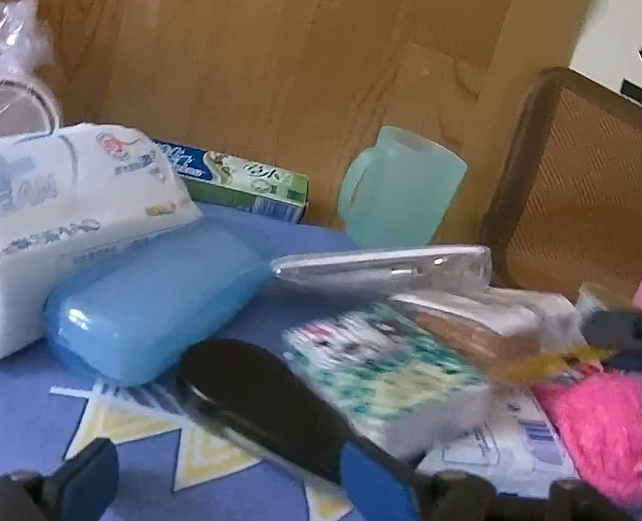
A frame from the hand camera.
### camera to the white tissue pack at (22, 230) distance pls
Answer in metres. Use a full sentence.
The white tissue pack at (22, 230) appears at a camera distance of 0.186 metres.

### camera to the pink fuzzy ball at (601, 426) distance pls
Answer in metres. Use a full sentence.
The pink fuzzy ball at (601, 426) appears at a camera distance of 0.208 metres.

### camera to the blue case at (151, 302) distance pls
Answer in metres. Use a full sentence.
The blue case at (151, 302) appears at a camera distance of 0.203 metres.

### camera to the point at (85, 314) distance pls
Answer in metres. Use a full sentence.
The point at (85, 314) appears at a camera distance of 0.179 metres.

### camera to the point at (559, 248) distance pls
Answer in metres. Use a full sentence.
The point at (559, 248) appears at a camera distance of 0.537 metres.

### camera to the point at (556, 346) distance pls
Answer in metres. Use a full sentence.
The point at (556, 346) appears at a camera distance of 0.235 metres.

